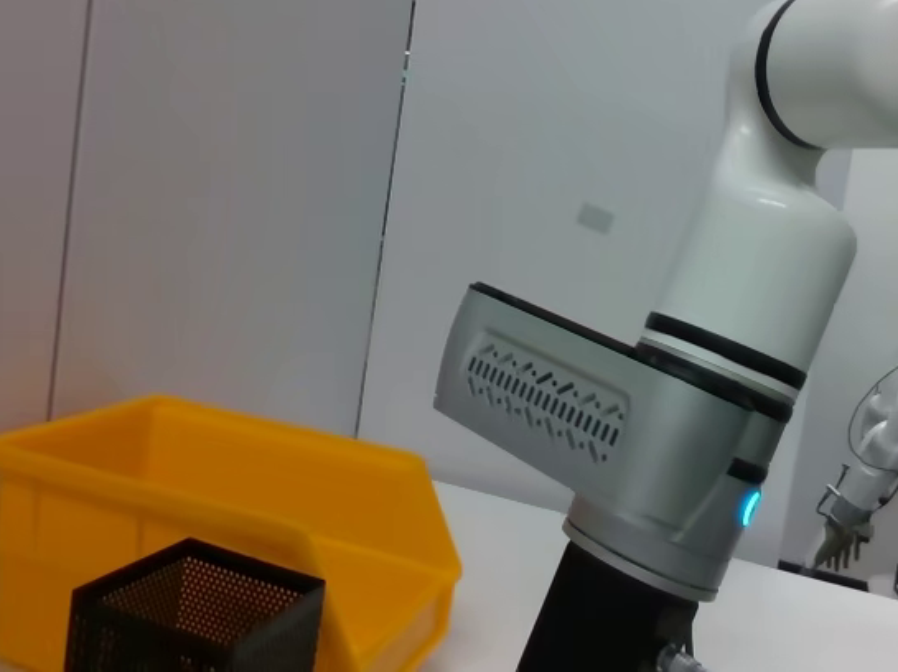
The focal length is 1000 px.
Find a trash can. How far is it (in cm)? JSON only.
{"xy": [223, 508], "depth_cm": 46.8}
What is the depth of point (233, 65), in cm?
67.7
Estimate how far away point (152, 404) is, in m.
0.629
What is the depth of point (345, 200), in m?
0.869
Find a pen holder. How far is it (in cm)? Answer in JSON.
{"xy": [190, 606], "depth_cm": 44.8}
